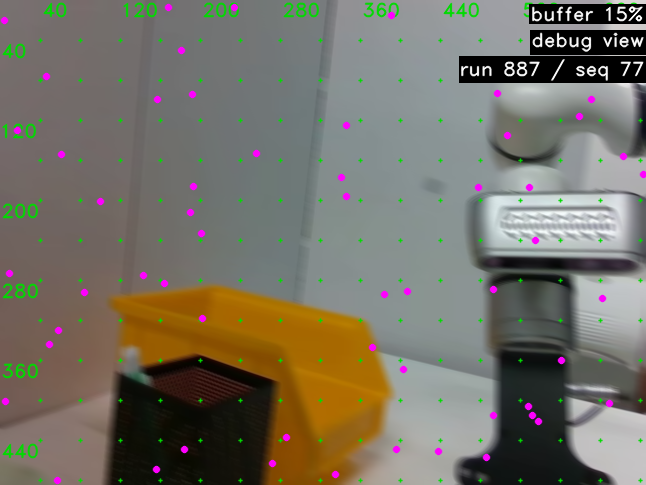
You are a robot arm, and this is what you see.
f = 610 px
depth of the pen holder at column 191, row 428 approximately 13.5 inches
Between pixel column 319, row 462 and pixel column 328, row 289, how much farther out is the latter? approximately 21.3 inches
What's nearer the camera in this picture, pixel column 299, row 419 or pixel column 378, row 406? pixel column 299, row 419
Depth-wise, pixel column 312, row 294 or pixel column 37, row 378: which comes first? pixel column 37, row 378
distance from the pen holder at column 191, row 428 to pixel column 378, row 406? approximately 9.2 inches
